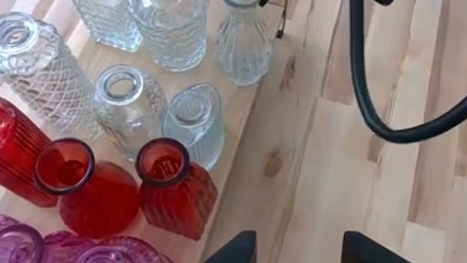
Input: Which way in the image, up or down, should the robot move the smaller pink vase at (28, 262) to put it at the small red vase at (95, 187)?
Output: up
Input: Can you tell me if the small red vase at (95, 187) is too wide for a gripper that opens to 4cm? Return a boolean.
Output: True
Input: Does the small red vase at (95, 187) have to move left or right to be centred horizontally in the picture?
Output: right
